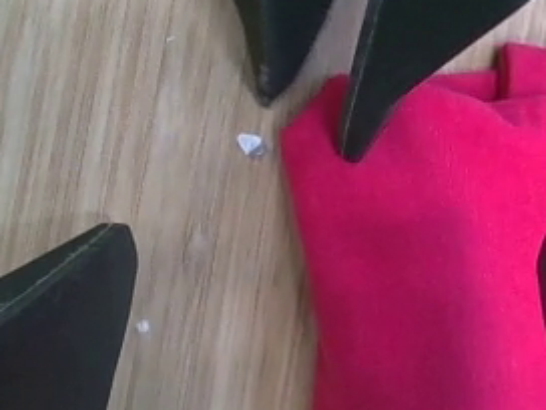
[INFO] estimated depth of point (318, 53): 18 cm
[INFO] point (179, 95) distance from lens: 17 cm
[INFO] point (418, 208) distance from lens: 18 cm
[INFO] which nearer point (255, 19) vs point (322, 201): point (255, 19)
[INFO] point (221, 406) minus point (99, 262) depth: 4 cm
